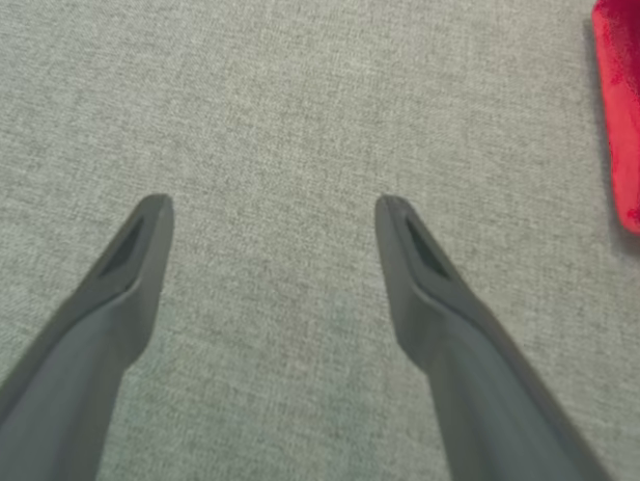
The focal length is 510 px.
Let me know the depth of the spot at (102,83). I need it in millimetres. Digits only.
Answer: 149
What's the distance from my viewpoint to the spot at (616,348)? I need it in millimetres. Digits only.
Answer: 141
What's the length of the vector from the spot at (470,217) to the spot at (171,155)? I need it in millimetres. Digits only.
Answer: 88
